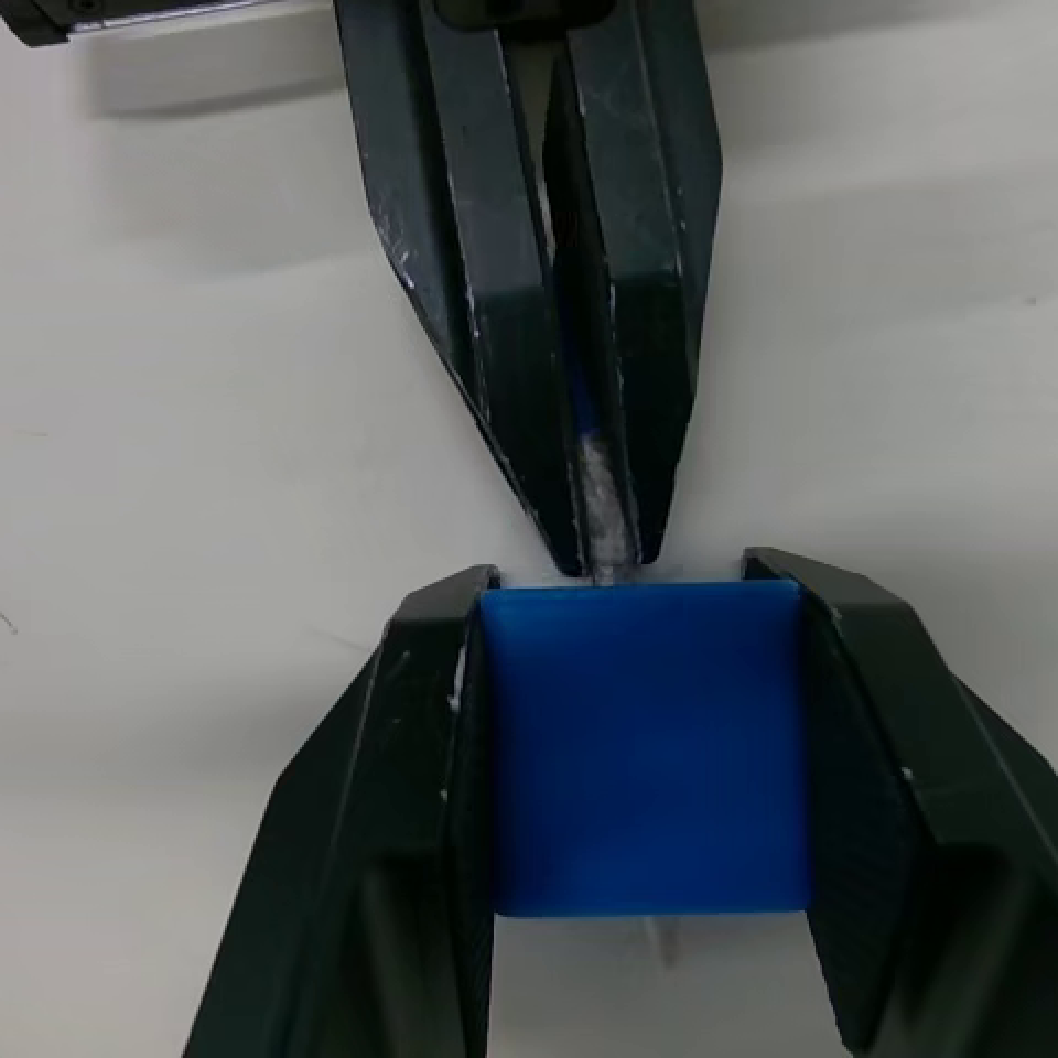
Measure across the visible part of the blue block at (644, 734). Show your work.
True span ≈ 2.9 cm
Endpoints: (640, 588), (651, 914)
Span in pixels = √((651 - 640)² + (914 - 588)²) = 326 px
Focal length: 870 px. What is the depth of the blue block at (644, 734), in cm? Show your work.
Depth = focal length × true span / span in pixels = 870 × 2.9 / 326 = 7.7 cm
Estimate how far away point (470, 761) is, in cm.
6.9
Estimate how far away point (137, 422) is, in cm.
11.0
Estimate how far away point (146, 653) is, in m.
0.10
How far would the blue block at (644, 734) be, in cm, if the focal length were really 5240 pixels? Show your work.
Depth = focal length × true span / span in pixels = 5240 × 2.9 / 326 = 46.6 cm
